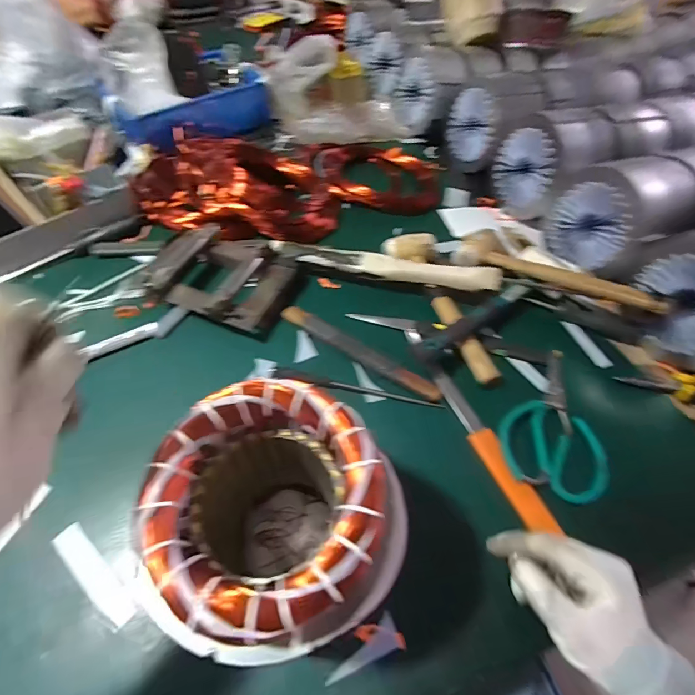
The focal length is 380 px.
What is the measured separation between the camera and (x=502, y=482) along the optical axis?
384 mm

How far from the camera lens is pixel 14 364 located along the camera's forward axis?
16.7 centimetres

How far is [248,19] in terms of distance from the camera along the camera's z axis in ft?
3.747

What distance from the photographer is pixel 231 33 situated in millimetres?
1164

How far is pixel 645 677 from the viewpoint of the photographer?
0.846ft

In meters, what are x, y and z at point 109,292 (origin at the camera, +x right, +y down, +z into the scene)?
(-0.345, -0.079, 0.546)

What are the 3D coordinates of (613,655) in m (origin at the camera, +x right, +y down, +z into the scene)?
(0.185, 0.214, 0.261)

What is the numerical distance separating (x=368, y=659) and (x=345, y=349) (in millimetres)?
312

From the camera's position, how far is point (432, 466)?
40.3cm

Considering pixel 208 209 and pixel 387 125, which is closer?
pixel 208 209

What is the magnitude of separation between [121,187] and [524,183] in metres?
0.676

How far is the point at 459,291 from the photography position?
505 mm

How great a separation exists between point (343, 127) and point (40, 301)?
0.643 meters

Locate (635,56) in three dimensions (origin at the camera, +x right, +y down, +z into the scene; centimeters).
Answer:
(73.8, -74.5, 96.4)

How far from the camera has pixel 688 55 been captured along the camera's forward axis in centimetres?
82.9

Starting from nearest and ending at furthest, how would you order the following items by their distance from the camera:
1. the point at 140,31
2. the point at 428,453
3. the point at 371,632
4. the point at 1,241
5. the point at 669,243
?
the point at 371,632 → the point at 428,453 → the point at 669,243 → the point at 1,241 → the point at 140,31

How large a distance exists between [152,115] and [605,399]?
0.893 metres

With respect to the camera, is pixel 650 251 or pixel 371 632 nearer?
pixel 371 632

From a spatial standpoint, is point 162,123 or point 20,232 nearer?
point 20,232

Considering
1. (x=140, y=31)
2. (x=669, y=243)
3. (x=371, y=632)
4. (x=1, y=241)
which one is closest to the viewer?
(x=371, y=632)

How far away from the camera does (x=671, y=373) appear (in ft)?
1.547

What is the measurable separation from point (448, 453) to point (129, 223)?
1.976 feet

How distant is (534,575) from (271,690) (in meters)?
0.233
